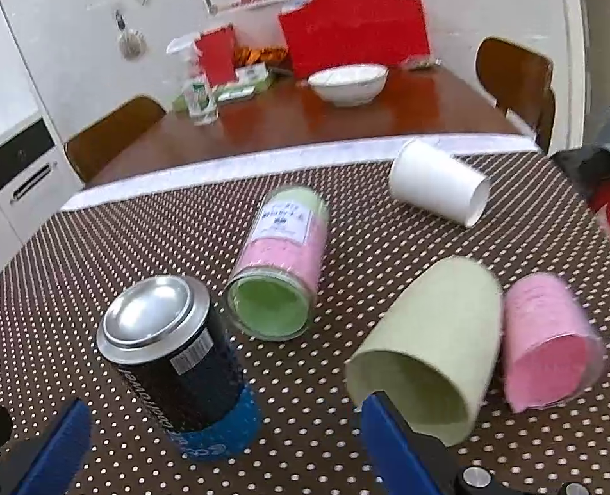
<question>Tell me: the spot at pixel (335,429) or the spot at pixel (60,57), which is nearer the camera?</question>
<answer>The spot at pixel (335,429).</answer>
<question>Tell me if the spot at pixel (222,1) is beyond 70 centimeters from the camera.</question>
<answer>yes</answer>
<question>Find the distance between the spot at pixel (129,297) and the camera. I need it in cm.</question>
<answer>I'd say 18.8 centimeters.</answer>
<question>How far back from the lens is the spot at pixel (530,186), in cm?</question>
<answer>The spot at pixel (530,186) sits about 42.0 centimeters away.</answer>
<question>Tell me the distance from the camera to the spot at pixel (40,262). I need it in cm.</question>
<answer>Roughly 49.2 centimeters from the viewpoint.</answer>
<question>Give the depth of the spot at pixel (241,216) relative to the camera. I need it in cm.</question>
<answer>The depth is 46.9 centimeters.</answer>
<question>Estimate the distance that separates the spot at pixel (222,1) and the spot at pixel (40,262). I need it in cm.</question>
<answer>I get 107.7 centimeters.</answer>
